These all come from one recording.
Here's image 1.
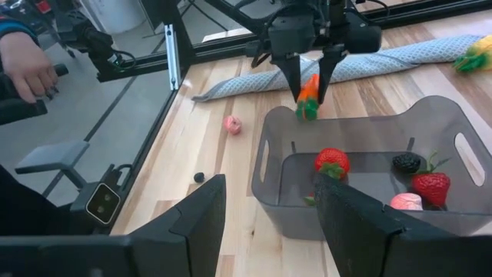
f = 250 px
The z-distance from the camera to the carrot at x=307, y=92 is 367 mm.
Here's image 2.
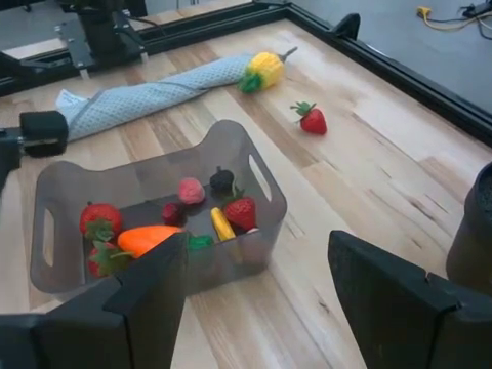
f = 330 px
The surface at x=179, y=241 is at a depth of 95 mm.
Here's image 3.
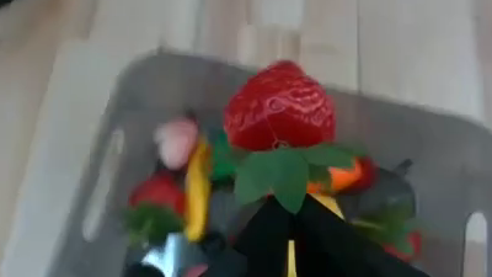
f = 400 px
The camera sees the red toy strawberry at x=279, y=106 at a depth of 119 mm.
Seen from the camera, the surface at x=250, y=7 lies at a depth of 316 mm.
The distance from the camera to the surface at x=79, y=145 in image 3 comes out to 275 mm.
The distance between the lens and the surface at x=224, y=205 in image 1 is 98 mm.
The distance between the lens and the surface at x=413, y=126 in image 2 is 452 mm.
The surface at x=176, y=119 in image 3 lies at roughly 252 mm from the camera.
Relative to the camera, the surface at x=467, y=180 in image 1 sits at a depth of 227 mm.
